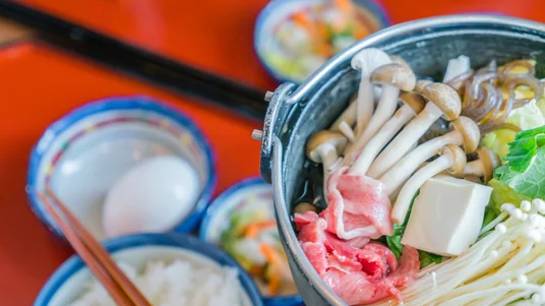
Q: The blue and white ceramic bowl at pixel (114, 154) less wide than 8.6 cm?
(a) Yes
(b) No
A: b
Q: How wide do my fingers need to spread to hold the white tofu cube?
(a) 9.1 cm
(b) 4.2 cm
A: b
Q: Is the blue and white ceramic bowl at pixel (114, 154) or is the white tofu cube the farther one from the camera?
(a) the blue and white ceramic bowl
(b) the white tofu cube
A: a
